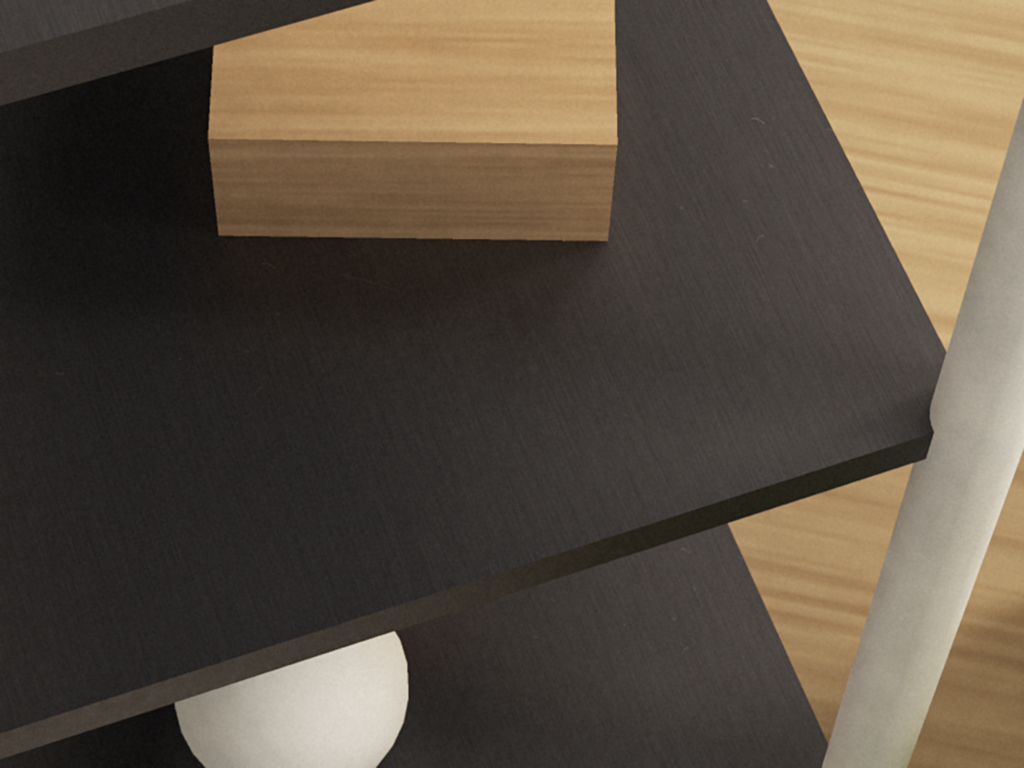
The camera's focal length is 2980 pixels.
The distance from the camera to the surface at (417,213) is 23.2 in.
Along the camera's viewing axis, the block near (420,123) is 22.5 in out.
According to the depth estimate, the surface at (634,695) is 30.1 in from the camera.
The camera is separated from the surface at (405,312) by 23.2 in.
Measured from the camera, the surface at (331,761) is 28.0 in away.
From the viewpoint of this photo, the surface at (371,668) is 28.1 in away.
